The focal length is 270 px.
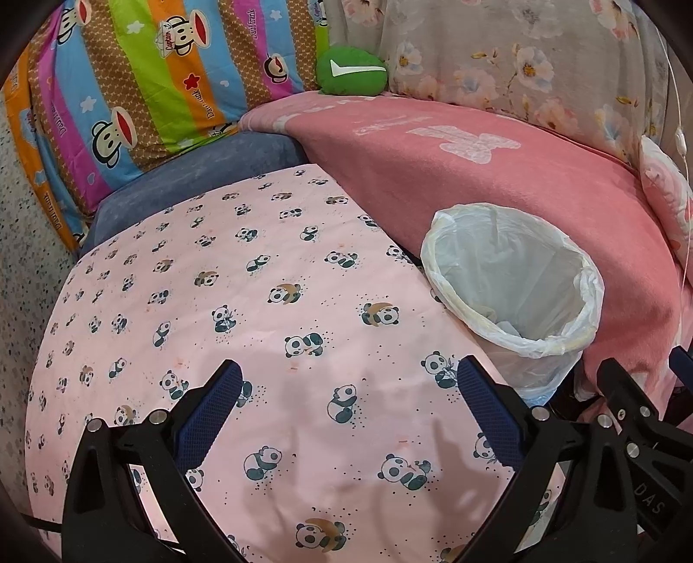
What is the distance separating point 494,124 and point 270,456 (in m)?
0.95

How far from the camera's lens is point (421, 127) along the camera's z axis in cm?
57.7

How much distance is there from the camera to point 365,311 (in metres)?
0.25

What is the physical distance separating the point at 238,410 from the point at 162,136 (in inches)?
41.10

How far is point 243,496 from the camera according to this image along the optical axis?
138mm

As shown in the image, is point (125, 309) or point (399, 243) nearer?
point (125, 309)

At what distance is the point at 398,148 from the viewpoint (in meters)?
0.49

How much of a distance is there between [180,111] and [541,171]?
1.15 meters

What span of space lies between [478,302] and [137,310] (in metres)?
0.55

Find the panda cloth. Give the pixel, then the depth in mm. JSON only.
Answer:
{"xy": [269, 303], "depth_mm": 269}

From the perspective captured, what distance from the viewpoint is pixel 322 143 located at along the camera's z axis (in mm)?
662

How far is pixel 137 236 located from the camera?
1.353 feet

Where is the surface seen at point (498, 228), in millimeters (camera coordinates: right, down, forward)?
(235, -83, 362)

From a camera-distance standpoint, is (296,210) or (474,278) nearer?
(296,210)

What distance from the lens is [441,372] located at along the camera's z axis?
20.2 cm

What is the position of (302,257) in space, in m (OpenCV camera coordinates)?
(-0.053, -0.028, 0.314)

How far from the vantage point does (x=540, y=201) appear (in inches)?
12.95

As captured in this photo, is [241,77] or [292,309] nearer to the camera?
[292,309]
